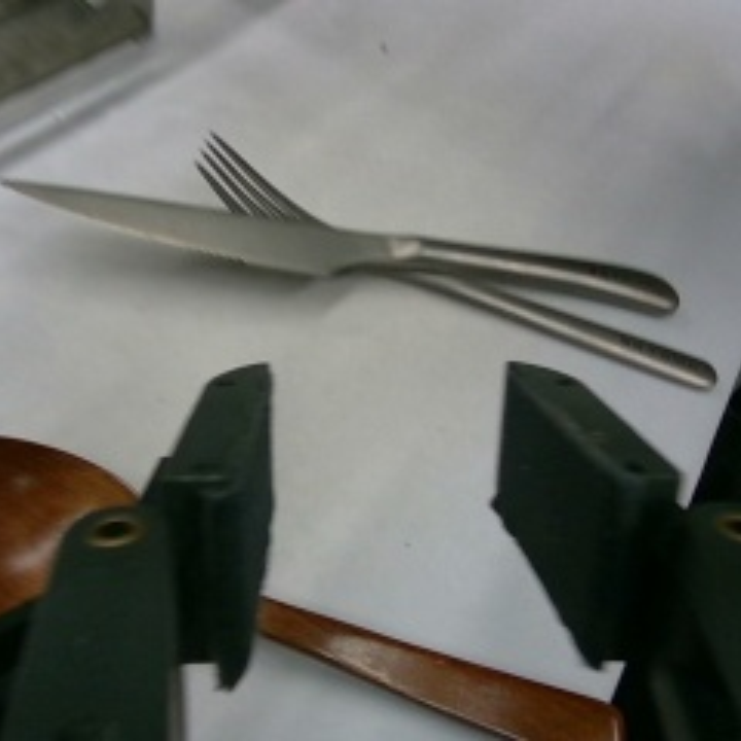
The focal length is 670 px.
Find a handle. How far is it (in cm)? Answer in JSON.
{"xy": [504, 702], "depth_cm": 15.9}
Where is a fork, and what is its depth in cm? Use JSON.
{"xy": [248, 192], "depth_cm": 22.4}
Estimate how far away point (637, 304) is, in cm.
24.5
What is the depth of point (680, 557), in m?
0.068
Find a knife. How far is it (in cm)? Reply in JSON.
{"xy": [282, 245], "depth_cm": 20.8}
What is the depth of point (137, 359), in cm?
19.4
